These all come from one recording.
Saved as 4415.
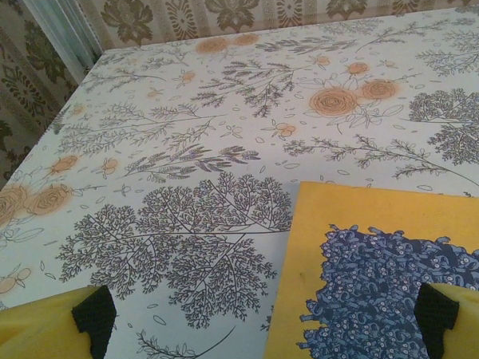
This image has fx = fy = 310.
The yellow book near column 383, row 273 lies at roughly 15 centimeters from the camera.
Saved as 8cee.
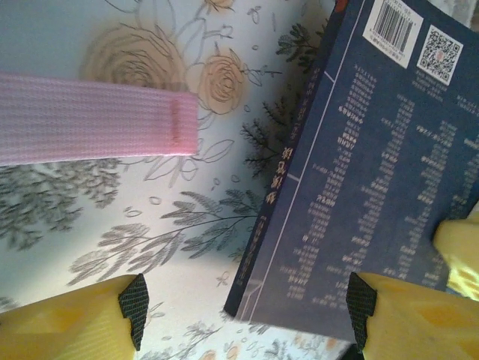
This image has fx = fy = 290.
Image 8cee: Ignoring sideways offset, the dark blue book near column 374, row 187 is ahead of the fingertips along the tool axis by 6 centimeters.
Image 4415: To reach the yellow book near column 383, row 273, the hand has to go right.
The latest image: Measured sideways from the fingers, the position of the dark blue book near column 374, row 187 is 7 centimeters right.
